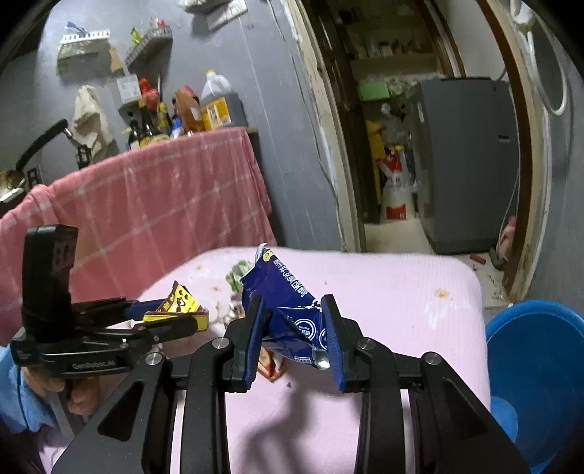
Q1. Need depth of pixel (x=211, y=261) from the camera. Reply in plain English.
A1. Pixel (x=211, y=261) lies at roughly 35.4 centimeters from the camera.

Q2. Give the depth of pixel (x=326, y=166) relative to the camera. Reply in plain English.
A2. The z-distance from the camera to pixel (x=326, y=166) is 64.4 centimeters.

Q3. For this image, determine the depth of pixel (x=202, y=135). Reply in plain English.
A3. The camera's distance to pixel (x=202, y=135) comes out to 46.0 centimeters.

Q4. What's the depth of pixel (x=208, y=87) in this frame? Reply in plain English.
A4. The estimated depth of pixel (x=208, y=87) from the camera is 57.1 centimeters.

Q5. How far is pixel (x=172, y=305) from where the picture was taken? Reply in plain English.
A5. In camera coordinates, pixel (x=172, y=305) has a depth of 18.4 centimeters.

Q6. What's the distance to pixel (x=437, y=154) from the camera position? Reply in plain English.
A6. Pixel (x=437, y=154) appears at a camera distance of 74.5 centimeters.

